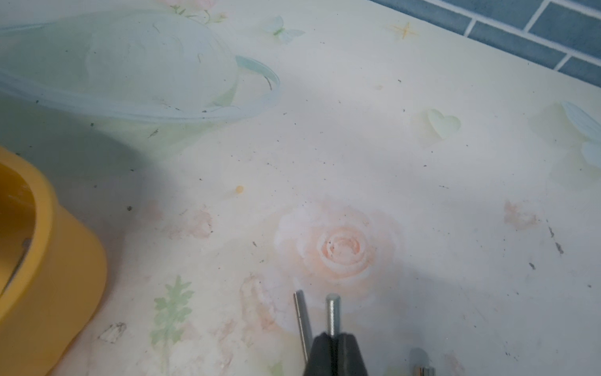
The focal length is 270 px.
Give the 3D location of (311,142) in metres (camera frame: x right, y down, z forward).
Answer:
(0.011, -0.036, 0.231)

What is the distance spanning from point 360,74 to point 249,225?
0.620 feet

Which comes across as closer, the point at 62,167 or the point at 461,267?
the point at 461,267

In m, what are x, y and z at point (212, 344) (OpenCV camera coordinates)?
(-0.050, 0.085, 0.159)

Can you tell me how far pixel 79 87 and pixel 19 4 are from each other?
141 millimetres

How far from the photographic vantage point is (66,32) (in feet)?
0.94

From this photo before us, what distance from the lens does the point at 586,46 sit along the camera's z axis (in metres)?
0.29

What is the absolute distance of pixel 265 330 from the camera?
162mm

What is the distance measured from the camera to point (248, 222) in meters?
0.20

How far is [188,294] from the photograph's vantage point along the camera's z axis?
17.1 centimetres

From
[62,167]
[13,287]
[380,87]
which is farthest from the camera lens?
[380,87]

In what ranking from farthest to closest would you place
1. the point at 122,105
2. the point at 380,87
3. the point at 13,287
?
the point at 380,87
the point at 122,105
the point at 13,287

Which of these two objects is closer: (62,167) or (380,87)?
(62,167)

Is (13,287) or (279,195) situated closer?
(13,287)

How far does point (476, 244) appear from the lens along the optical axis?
0.626 feet

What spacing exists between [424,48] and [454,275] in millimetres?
253

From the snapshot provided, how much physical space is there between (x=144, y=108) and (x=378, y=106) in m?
0.21

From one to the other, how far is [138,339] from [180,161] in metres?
0.11

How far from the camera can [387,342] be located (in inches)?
6.27

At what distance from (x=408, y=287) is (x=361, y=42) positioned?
25.5 centimetres

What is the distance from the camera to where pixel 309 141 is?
0.761ft

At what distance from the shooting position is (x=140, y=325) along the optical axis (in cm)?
16.3

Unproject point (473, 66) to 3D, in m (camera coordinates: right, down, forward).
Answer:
(0.206, -0.134, 0.298)
